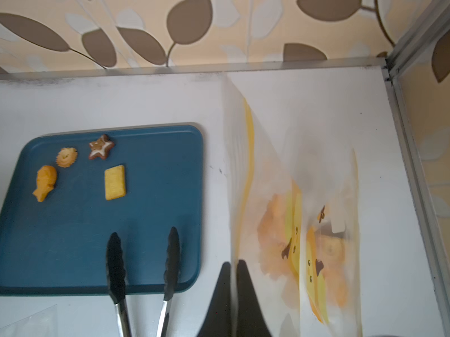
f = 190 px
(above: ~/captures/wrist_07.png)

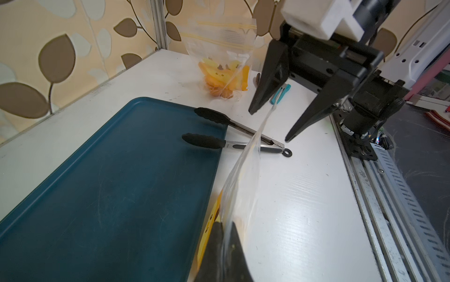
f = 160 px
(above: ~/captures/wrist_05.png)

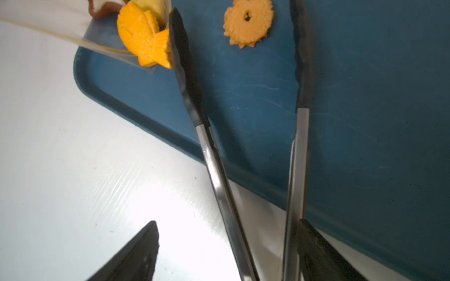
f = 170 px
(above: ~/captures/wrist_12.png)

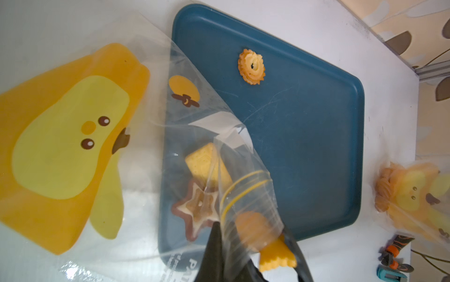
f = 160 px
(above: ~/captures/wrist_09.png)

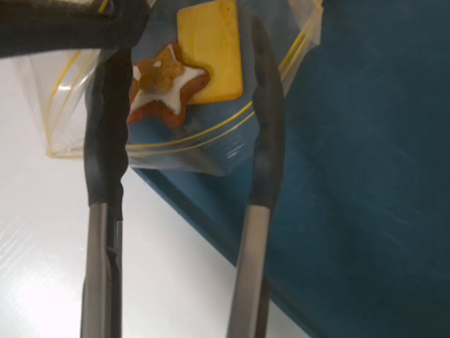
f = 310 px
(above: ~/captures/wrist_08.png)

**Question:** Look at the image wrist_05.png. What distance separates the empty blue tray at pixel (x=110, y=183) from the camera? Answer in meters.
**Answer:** 0.27

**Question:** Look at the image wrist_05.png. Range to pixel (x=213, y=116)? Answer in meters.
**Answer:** 0.39

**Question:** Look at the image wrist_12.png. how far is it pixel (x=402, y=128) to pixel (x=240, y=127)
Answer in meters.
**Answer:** 0.12

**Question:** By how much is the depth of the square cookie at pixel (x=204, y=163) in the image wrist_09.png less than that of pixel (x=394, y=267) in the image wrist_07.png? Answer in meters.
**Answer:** 0.12

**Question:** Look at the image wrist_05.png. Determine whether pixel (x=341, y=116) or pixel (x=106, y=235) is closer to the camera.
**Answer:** pixel (x=106, y=235)

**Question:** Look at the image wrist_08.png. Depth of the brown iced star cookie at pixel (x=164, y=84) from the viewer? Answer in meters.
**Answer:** 0.18

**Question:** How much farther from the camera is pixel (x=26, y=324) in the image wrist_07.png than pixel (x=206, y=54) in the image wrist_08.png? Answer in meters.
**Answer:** 0.13

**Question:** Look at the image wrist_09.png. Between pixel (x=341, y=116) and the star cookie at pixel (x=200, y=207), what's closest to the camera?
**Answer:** star cookie at pixel (x=200, y=207)

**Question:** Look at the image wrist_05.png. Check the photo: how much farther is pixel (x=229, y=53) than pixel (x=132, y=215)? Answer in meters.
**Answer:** 0.14

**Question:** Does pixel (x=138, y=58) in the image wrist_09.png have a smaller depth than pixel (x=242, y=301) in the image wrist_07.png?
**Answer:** No

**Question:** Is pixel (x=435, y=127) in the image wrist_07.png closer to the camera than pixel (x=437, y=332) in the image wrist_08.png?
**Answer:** No

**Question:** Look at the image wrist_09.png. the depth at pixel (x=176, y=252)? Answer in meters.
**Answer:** 0.17

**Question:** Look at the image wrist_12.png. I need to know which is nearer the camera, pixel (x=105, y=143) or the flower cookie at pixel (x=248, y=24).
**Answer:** flower cookie at pixel (x=248, y=24)

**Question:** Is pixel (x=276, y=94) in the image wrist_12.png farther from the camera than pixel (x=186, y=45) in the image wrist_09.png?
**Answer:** No

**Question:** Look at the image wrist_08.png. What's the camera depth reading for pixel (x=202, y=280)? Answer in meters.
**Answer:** 0.18

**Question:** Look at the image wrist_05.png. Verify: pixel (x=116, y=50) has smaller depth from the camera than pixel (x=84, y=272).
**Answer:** No

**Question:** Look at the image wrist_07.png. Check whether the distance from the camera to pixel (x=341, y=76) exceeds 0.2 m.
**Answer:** Yes

